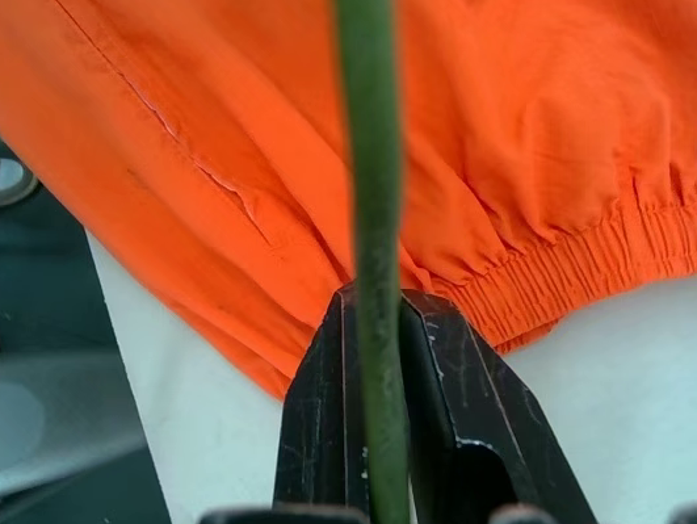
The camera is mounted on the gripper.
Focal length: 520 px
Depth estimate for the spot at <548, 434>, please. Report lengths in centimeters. about 6.2 centimetres
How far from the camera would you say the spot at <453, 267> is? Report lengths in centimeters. about 12.8 centimetres
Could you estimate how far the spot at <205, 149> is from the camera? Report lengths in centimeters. about 15.5 centimetres
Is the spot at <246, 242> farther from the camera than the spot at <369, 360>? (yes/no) yes
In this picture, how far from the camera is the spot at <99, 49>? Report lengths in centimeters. about 15.7 centimetres
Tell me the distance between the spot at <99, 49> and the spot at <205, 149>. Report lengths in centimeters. about 4.5 centimetres
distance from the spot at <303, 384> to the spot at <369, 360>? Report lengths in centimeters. about 0.9 centimetres
